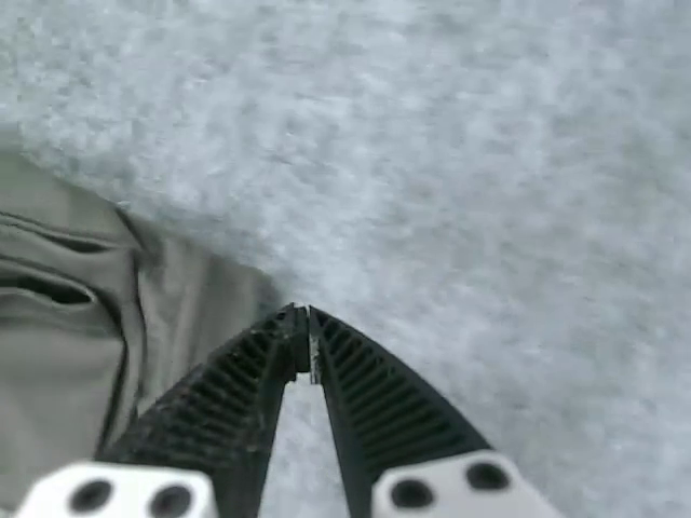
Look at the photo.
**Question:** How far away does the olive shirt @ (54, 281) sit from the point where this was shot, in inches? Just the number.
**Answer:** 6

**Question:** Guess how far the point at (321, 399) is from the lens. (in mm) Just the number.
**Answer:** 186

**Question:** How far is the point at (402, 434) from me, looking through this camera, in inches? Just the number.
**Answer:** 3

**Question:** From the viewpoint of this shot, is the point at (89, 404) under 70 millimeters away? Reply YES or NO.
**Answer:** NO

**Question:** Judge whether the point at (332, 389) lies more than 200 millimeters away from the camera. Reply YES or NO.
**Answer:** NO

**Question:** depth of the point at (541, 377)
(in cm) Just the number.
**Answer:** 19

